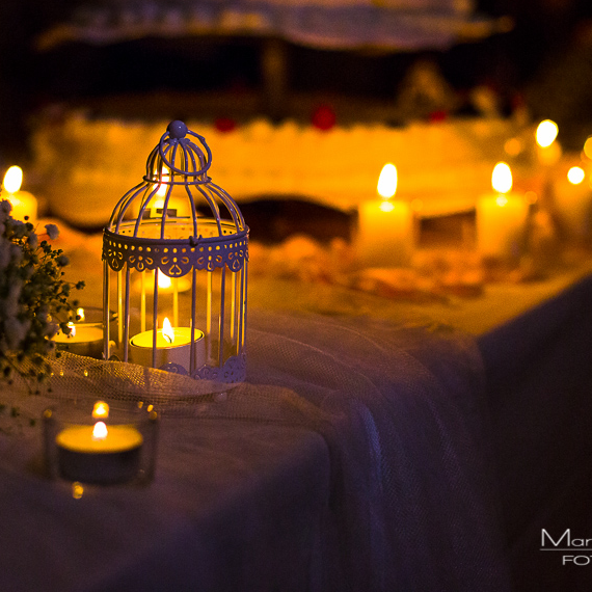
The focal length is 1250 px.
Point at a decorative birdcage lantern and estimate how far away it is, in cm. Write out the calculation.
Position in the image: (178, 268)
Edges: (173, 120), (182, 372)
Apparent span = sqrt((182 - 173)^2 + (372 - 120)^2) = 252 px
Physical span: about 14.0 cm
Depth = focal length * physical span / apparent span = 1250 * 14.0 / 252 = 69.4 cm
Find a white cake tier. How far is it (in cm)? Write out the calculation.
Position in the image: (273, 161)
Edges: (36, 165), (502, 157)
Apparent span = sqrt((502 - 36)^2 + (165 - 157)^2) = 466 px
Physical span: about 38.1 cm
Depth = focal length * physical span / apparent span = 1250 * 38.1 / 466 = 102.2 cm
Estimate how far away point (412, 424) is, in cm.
70.3
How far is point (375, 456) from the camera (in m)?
0.672
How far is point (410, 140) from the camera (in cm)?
103.9
